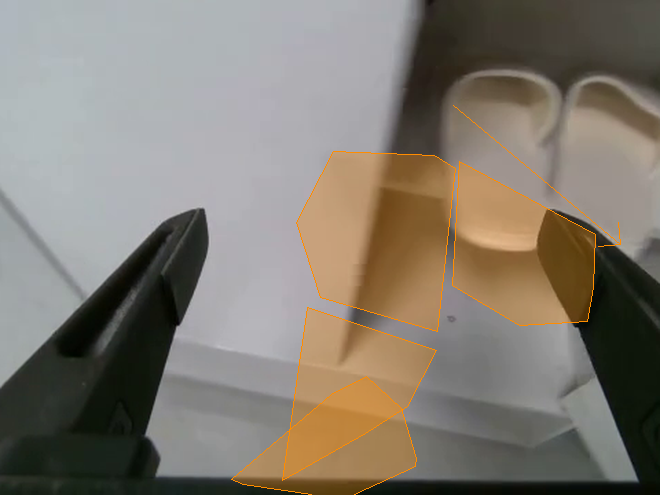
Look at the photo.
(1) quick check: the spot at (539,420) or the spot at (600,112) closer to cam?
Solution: The spot at (600,112)
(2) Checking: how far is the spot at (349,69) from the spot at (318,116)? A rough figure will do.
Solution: About 29 mm
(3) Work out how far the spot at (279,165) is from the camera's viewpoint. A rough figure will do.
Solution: About 228 mm
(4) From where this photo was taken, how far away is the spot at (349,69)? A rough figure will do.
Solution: About 174 mm
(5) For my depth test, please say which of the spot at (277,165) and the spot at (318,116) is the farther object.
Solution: The spot at (277,165)
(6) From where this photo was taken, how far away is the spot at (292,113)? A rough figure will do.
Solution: About 199 mm
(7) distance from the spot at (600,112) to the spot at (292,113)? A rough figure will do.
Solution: About 240 mm
